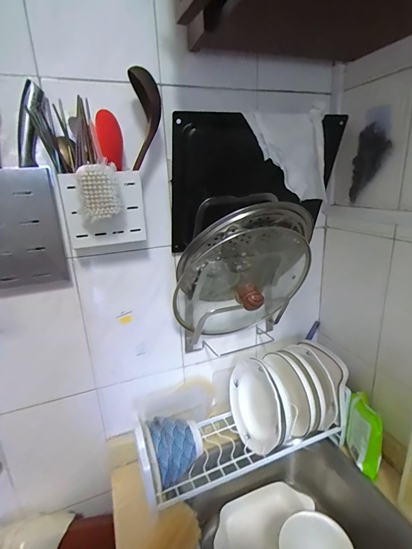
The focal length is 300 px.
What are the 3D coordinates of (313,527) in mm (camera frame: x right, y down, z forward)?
(190, 448, 537)

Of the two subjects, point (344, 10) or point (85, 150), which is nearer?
point (85, 150)

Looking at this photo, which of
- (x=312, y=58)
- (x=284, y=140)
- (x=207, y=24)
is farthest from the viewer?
(x=312, y=58)

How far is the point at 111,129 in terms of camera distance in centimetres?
48.9

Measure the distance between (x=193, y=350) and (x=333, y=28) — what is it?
73.7 cm

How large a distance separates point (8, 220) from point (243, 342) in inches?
22.03

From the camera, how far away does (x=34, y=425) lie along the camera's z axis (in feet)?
2.073

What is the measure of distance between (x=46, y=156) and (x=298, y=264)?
0.550m

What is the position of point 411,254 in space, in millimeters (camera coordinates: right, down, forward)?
(391, -38, 576)

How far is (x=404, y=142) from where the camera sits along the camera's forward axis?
1.791 ft

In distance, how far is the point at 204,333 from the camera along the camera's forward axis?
0.713 m

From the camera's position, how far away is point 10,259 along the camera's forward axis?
515 millimetres

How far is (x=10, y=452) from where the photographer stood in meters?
0.622

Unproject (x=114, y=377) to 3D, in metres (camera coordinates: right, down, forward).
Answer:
(-0.204, 0.230, 0.676)

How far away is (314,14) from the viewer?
0.567 meters

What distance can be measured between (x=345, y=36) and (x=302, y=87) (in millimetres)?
121

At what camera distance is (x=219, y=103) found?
0.609m

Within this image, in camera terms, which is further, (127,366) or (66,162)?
(127,366)

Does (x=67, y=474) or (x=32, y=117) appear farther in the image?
(x=67, y=474)

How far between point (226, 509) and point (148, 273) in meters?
0.595

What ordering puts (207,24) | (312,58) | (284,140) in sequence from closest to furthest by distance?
(207,24) < (284,140) < (312,58)

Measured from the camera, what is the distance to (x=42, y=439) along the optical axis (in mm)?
645

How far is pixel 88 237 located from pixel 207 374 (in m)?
0.435
